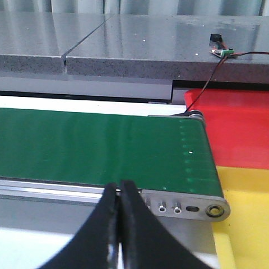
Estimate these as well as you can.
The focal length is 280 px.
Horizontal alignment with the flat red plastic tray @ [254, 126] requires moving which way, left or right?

Right

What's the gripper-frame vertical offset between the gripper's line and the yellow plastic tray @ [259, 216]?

5.3 inches down

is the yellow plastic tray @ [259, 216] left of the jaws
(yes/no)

No

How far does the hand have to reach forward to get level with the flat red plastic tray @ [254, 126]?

Roughly 14.3 inches

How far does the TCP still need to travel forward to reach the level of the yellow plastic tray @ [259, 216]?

Roughly 6.5 inches

